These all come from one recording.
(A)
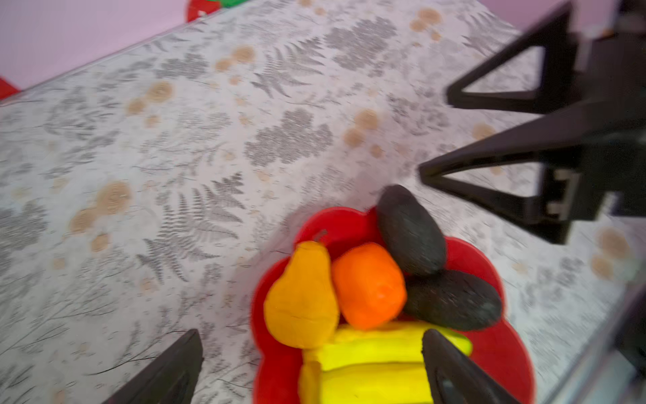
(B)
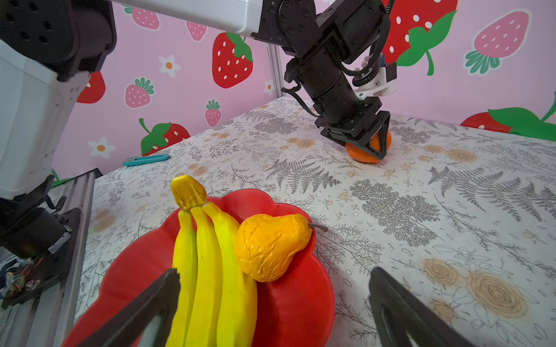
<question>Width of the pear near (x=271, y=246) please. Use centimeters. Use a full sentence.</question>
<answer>A gripper closing on the pear near (x=271, y=246) needs an opening of about 6.5 cm.</answer>
